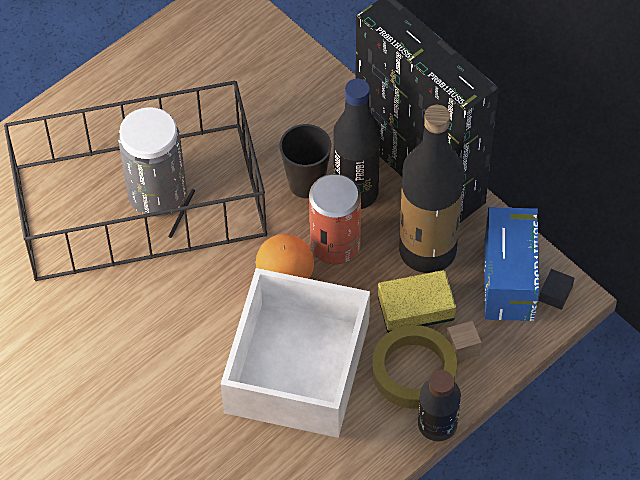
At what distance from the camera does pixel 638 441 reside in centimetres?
323.0

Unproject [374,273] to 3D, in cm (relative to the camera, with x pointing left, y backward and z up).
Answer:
(-7.1, -255.7, -4.4)

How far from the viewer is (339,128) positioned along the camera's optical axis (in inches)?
97.99

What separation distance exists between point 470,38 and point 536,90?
148 millimetres

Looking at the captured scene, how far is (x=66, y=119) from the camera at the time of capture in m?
2.692

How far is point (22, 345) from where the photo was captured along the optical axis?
2.505 m

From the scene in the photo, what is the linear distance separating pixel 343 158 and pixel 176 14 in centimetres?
41.8

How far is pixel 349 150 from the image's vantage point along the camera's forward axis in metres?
2.494

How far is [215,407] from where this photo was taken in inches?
96.66

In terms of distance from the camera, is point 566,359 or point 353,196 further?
point 566,359

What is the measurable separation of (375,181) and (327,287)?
7.60 inches

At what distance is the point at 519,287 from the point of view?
2.451 meters

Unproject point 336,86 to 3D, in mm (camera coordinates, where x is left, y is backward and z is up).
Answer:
(-23, -2717, 213)

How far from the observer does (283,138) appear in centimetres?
256.2

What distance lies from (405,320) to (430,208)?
15.8 centimetres

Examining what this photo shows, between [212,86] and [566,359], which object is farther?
[566,359]

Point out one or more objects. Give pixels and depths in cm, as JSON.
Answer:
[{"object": "cup", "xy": [304, 157], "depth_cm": 262.1}, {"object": "sponge", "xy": [416, 300], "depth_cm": 249.4}]

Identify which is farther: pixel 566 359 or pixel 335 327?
pixel 566 359
